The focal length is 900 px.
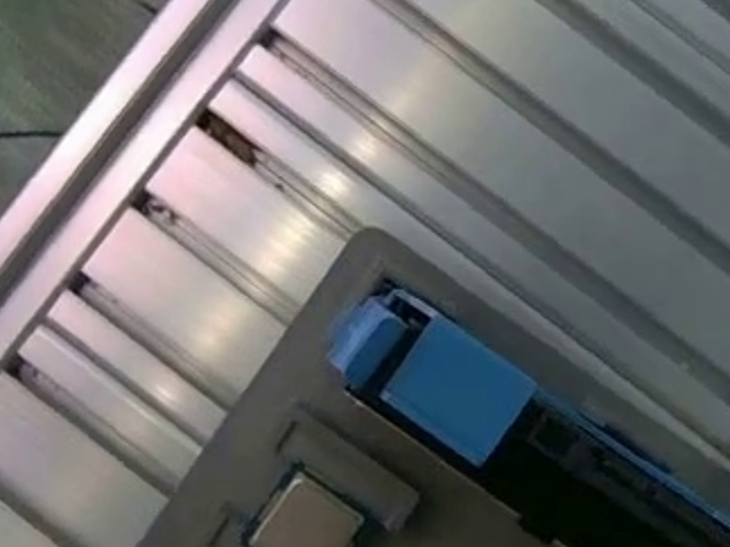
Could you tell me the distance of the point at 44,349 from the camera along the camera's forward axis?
352 millimetres

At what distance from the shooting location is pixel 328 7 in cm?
35.0

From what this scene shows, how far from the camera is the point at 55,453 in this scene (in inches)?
13.84

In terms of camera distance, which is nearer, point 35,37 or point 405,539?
point 405,539

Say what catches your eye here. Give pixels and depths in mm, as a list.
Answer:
- gray holder (200, 518): 337 mm
- disk (597, 469): 189 mm
- processor chip (297, 532): 326 mm

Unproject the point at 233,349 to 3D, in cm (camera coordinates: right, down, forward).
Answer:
(-5.0, 2.9, 34.9)

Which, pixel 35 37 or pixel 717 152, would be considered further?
pixel 35 37

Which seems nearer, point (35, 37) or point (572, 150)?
point (572, 150)

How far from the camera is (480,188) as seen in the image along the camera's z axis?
348 mm

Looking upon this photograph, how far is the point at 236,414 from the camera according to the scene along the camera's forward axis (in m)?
0.341

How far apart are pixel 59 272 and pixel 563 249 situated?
0.641 feet

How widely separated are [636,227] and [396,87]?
4.26 inches

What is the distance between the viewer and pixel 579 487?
0.620ft

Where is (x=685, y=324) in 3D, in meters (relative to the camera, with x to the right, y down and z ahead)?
(0.125, 0.020, 0.343)

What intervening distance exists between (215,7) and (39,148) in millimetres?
938

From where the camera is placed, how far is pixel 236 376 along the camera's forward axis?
0.349 metres

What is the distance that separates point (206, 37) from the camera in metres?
0.355

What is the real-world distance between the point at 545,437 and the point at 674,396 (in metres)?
0.174
